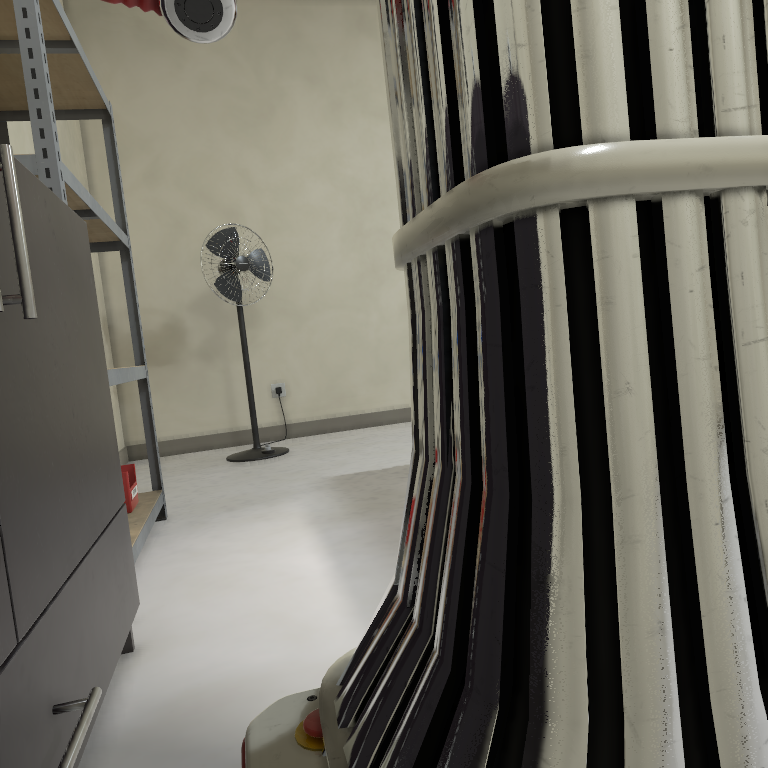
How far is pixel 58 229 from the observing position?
3.025 feet

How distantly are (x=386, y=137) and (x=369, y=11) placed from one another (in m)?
0.753

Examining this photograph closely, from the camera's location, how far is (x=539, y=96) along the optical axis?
0.967 ft

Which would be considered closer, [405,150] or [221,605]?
[405,150]

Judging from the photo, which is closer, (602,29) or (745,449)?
(602,29)

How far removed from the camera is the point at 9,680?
553 millimetres

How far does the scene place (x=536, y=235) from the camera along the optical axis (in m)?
0.303

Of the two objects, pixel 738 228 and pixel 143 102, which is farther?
pixel 143 102

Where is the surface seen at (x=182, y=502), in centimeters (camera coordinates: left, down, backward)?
(76.6, 45.1, -236.5)

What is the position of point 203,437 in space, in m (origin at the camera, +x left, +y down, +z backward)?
(1.057, 0.313, -3.644)

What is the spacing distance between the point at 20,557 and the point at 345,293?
10.786 ft

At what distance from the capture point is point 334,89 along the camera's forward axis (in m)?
3.751

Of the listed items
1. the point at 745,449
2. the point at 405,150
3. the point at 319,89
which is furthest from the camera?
the point at 319,89

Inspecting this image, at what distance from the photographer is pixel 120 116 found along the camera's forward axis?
347.8 centimetres

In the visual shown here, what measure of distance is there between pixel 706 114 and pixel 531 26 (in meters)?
0.100

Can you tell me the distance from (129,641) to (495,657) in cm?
105.2

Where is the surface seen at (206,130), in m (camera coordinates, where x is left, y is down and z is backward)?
(1.024, -1.463, -3.588)

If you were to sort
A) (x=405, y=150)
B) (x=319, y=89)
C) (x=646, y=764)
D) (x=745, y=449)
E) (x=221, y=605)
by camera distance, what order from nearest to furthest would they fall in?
1. (x=646, y=764)
2. (x=745, y=449)
3. (x=405, y=150)
4. (x=221, y=605)
5. (x=319, y=89)

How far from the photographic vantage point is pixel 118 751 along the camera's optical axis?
34.06 inches

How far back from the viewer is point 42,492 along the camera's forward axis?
70.4cm

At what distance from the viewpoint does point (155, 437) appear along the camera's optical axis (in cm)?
210.5

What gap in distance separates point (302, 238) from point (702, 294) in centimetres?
359.7

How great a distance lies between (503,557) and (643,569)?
6.7 cm
